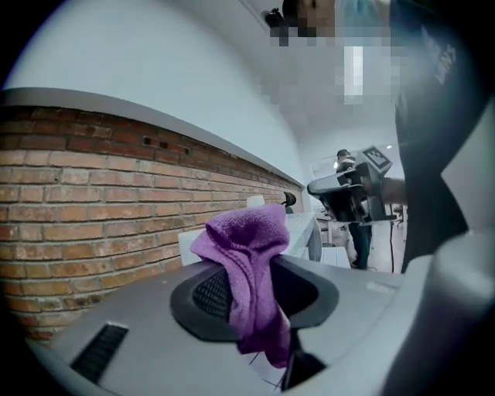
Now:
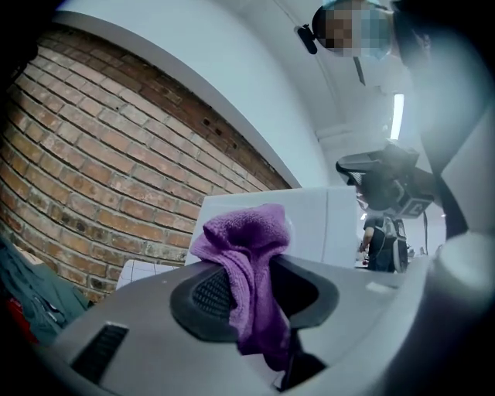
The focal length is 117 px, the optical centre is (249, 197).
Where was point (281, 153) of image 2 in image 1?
[238, 140]
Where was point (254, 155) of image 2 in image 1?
[210, 151]
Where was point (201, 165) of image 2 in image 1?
[160, 190]
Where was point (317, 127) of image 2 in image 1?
[271, 91]
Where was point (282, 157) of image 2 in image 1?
[240, 144]
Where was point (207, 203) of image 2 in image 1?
[182, 241]
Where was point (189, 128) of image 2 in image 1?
[133, 158]
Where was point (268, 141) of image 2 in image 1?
[220, 134]
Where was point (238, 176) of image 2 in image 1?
[201, 181]
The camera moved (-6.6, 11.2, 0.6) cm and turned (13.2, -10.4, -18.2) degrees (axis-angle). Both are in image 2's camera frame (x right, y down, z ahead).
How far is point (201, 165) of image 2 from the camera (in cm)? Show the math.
Match in image 1: (160, 190)
Lens distortion: too large to triangulate
Depth by eye ≈ 47.8 cm
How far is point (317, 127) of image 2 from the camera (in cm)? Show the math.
Match in image 1: (271, 91)
Lens distortion: too large to triangulate
Depth by eye ≈ 174.9 cm
